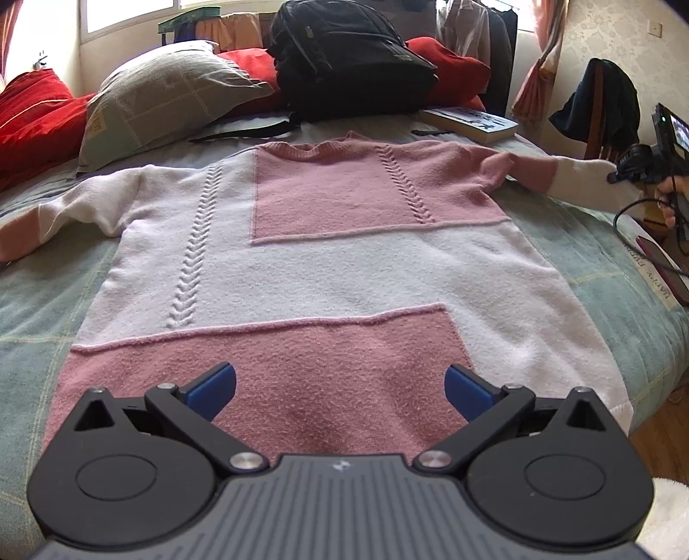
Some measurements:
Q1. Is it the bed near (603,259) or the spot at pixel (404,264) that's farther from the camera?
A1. the bed near (603,259)

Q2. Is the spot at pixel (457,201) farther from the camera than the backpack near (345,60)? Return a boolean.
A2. false

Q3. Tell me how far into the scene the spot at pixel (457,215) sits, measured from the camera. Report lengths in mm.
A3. approx. 326 millimetres

